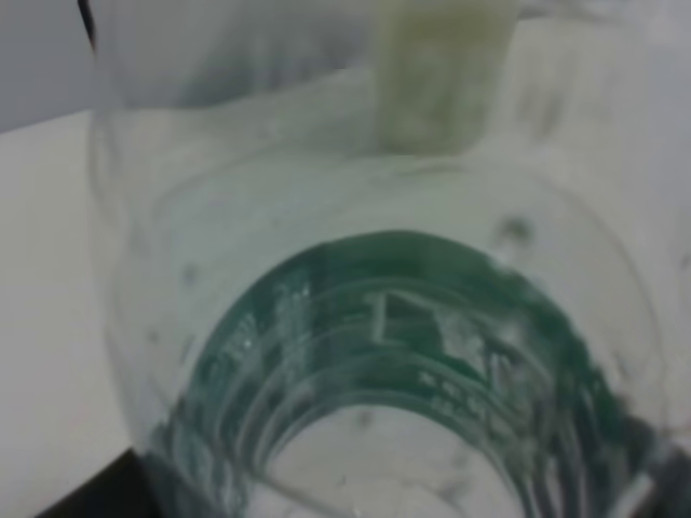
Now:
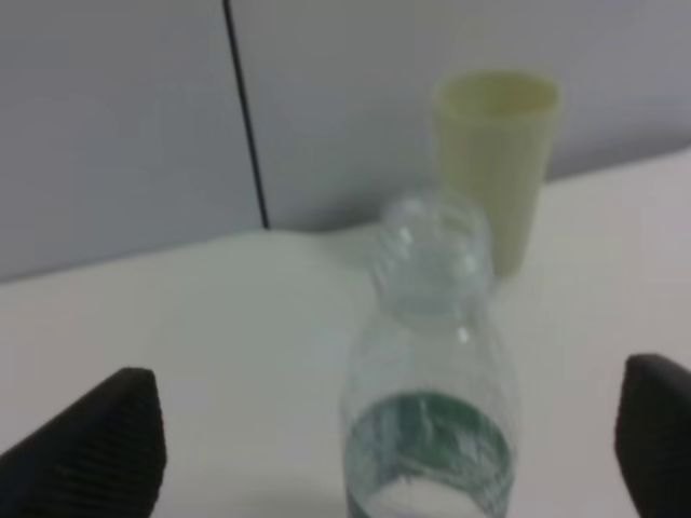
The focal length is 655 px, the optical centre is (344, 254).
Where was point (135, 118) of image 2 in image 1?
out of view
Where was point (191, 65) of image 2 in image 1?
out of view
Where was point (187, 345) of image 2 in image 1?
[26, 272]
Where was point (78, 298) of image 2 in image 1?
out of view
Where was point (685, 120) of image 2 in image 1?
out of view
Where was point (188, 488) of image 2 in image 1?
out of view
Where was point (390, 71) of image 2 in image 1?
out of view
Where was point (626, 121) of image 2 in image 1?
out of view
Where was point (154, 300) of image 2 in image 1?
out of view
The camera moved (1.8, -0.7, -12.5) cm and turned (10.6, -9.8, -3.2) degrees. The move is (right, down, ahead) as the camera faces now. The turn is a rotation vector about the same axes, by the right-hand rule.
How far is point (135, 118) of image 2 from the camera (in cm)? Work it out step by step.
Match in image 1: out of view, so can't triangulate
Depth by eye ≈ 41.5 cm
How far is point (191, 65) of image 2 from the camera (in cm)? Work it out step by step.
Match in image 1: out of view, so can't triangulate
Depth by eye ≈ 40.4 cm
